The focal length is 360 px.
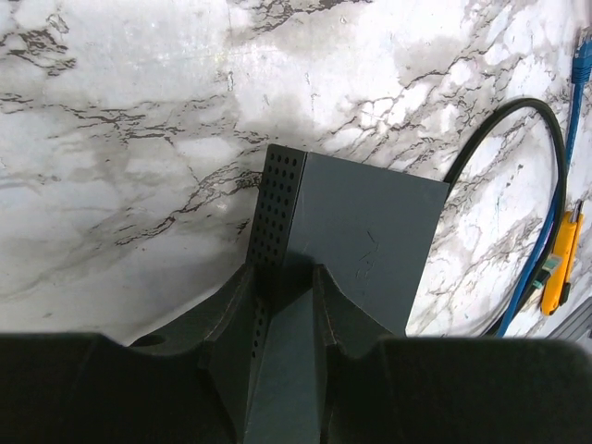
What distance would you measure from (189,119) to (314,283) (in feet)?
0.235

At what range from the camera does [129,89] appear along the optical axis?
0.368 feet

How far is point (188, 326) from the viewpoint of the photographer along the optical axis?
8.3cm

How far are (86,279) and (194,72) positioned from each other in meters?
0.079

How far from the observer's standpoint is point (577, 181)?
378mm

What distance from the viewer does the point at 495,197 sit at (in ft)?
0.926

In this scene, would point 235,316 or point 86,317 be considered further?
point 86,317

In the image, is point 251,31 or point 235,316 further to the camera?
point 251,31

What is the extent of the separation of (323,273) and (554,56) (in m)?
0.275

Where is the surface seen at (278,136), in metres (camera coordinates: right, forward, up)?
(-0.008, 0.149, 0.037)

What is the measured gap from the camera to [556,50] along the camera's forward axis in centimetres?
27.0

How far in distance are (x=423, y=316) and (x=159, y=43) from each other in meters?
0.244

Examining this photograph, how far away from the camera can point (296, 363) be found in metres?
0.160

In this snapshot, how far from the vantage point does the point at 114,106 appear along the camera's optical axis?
0.111 meters

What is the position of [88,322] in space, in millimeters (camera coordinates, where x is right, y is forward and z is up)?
(-74, 126, -33)

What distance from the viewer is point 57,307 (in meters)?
0.118

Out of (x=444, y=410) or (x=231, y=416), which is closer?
(x=444, y=410)

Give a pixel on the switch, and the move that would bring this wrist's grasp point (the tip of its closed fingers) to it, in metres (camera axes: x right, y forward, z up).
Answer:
[370, 223], offset (0.038, 0.011, 0.020)
